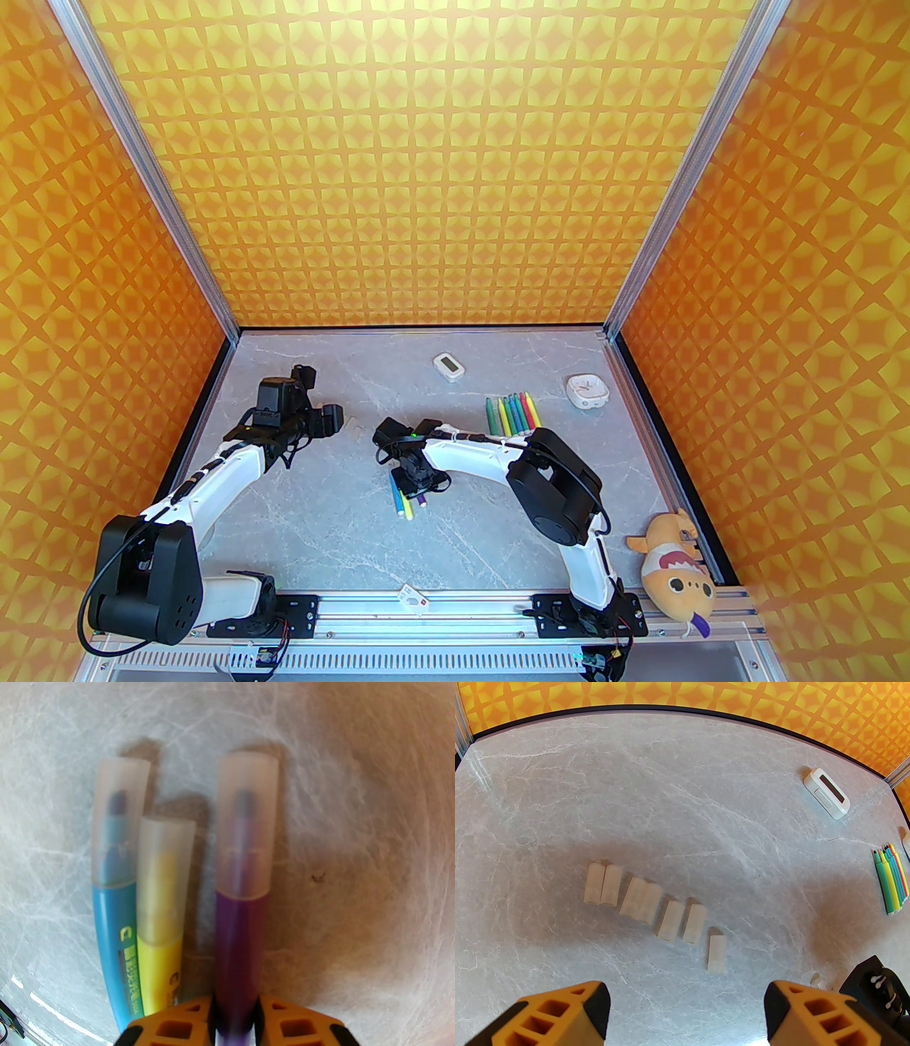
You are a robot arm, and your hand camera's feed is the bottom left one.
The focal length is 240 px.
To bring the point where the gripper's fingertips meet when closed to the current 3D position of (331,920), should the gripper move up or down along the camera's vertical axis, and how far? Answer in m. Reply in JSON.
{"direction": "up", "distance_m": 0.034}

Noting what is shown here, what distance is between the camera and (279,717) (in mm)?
56

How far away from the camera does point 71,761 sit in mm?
60

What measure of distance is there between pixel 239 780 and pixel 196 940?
53mm

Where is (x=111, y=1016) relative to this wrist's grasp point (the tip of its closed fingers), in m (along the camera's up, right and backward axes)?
(-0.026, -0.066, -0.010)

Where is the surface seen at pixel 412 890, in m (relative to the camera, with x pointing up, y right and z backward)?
(-0.005, 0.070, -0.071)

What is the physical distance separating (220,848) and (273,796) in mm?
20

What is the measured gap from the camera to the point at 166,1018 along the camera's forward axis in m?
0.066

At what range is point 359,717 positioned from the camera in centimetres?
5.3

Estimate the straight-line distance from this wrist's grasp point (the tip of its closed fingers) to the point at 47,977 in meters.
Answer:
0.110

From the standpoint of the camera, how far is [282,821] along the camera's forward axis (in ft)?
0.216

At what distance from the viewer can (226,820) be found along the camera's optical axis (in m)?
0.061

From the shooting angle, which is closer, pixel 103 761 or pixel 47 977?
pixel 103 761

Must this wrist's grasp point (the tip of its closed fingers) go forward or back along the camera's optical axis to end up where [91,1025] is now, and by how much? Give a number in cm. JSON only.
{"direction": "forward", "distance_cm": 1.7}

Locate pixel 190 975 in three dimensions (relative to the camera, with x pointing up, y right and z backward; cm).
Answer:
(-3.7, -1.5, -8.5)

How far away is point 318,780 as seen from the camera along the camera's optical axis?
6.1 cm

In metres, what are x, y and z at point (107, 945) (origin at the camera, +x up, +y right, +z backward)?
(-0.022, -0.040, -0.068)

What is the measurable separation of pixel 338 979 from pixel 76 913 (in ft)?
0.361

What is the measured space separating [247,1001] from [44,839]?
0.097 metres

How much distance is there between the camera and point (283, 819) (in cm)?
6.6

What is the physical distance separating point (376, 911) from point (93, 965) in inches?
4.66

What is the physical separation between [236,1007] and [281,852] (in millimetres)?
54

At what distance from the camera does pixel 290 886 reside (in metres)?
0.072

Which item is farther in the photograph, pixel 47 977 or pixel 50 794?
pixel 47 977
